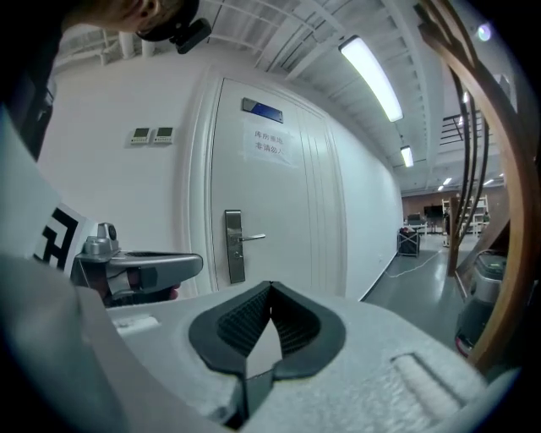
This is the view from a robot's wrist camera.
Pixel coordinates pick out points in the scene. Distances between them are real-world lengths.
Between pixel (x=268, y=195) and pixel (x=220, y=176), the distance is 25 centimeters.
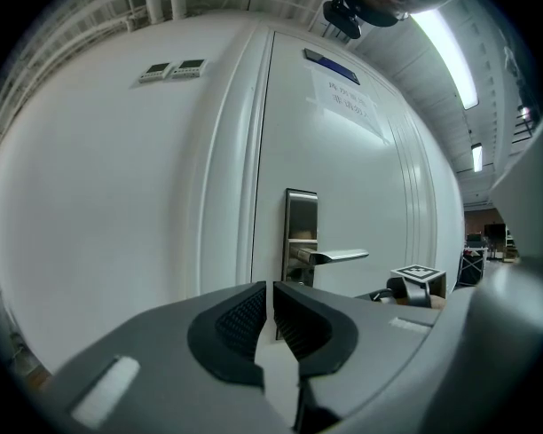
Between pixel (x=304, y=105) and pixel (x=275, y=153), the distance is 19 centimeters.
